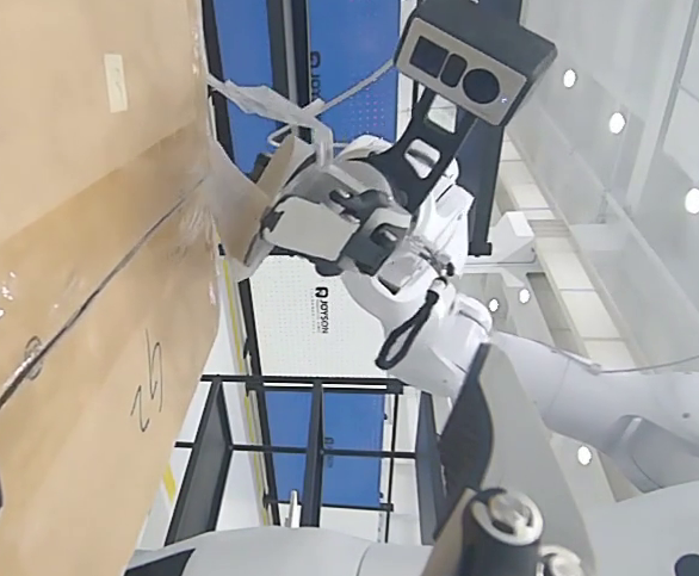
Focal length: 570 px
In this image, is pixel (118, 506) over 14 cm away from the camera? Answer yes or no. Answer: yes
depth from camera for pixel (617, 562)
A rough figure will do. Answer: 50 cm
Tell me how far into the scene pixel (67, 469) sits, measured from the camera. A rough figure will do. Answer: 16 cm
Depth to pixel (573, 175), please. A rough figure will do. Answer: 631 cm
